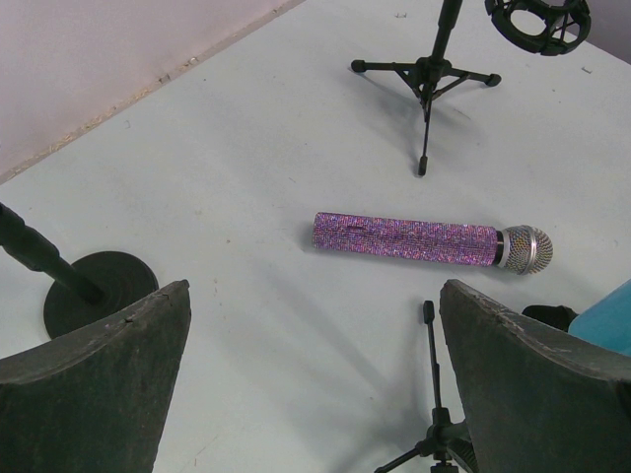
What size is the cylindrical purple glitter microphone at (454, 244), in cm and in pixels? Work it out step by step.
Real size ≈ 23.3 cm
Opposite edges: (314, 236), (552, 251)
Size in pixels = √((552 - 314)² + (251 - 236)²) = 238 px
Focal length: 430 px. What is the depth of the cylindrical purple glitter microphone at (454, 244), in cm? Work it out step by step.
Distance from the camera = focal length · real size / size in pixels = 430 · 23.3 / 238 = 42.1 cm
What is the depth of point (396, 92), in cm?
56.5
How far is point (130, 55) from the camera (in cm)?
54.1
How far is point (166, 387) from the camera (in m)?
0.125
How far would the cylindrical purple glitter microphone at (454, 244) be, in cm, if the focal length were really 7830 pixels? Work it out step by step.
Distance from the camera = focal length · real size / size in pixels = 7830 · 23.3 / 238 = 766.6 cm
